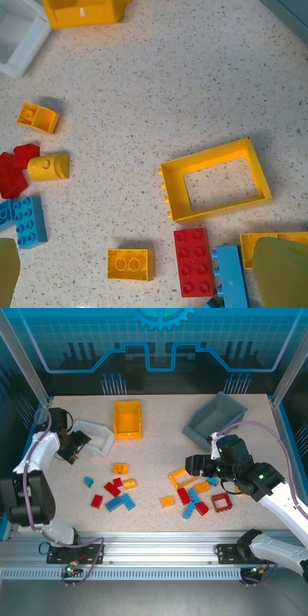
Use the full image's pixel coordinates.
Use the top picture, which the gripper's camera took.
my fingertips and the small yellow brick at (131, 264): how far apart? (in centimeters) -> 24.2 cm
